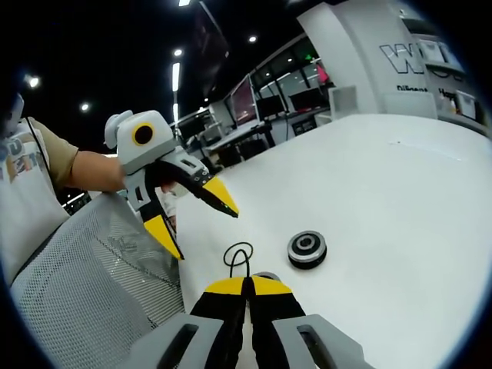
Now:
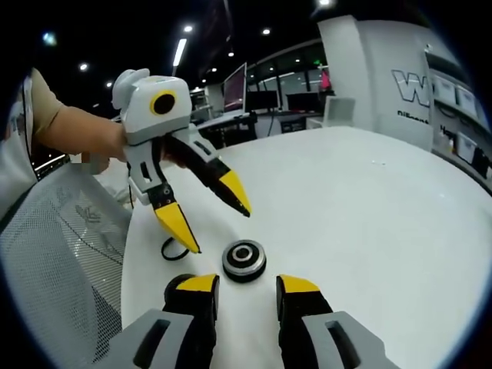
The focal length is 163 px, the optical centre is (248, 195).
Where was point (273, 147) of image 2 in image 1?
[294, 149]
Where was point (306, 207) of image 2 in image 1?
[341, 195]
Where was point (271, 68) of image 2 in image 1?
[267, 74]
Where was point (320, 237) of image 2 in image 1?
[360, 217]
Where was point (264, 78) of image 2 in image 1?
[264, 85]
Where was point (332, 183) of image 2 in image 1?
[357, 170]
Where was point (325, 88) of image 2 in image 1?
[324, 81]
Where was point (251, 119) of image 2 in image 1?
[267, 127]
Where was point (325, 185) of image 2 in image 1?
[352, 173]
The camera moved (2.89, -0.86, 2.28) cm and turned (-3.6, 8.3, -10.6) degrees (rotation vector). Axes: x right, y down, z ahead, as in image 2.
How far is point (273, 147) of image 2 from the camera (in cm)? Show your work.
Same point in image 1: (294, 149)
Lens distortion: small
With the camera's turn undone = (294, 149) rotated by (3.6, -8.3, 10.6) degrees = (278, 147)
Shift in x = 278 - 273 = 5 px, too small to triangulate
Estimated depth ≈ 52.3 cm
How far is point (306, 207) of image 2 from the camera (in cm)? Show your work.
Same point in image 1: (341, 195)
Lens distortion: too large to triangulate
Estimated depth ≈ 22.3 cm
